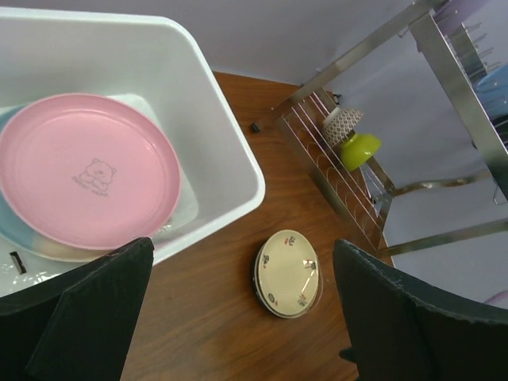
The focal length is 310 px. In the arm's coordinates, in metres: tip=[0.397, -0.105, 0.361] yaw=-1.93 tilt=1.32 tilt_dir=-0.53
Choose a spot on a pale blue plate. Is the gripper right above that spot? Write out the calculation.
Pale blue plate: at (20, 238)
Spot straight below the gripper: (100, 300)
Gap right in the picture ≈ -0.101 m
Gap up in the picture ≈ 0.049 m
Picture right, in the arm's axes = (cos(yaw), sin(yaw)) = (cos(-1.93), sin(-1.93)) = (-0.352, -0.936)
Picture up, in the arm's axes = (-sin(yaw), cos(yaw)) = (0.936, -0.352)
Move = gap right · picture right + gap up · picture up = -0.101 · (-0.352, -0.936) + 0.049 · (0.936, -0.352) = (0.081, 0.077) m
Target = tip + move = (0.397, -0.105) + (0.081, 0.077) = (0.478, -0.028) m
Distance to move = √(0.081² + 0.077²) = 0.112 m
Lined up (within 0.02 m)? 0.112 ≥ 0.02, so no
